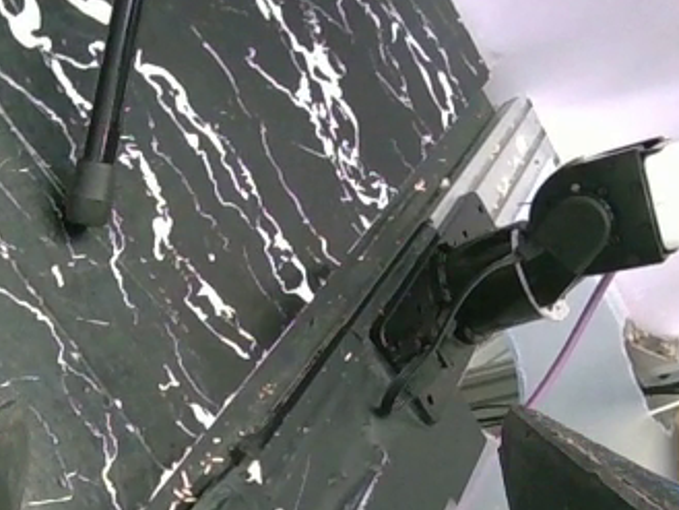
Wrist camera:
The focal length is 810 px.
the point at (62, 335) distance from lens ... 0.299 m
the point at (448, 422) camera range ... 0.494 m
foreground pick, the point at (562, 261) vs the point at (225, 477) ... the point at (225, 477)
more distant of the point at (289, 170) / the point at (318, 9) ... the point at (318, 9)
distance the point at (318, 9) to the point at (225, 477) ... 0.316 m
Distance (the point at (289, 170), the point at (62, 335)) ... 0.186 m
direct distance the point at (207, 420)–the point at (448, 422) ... 0.198 m
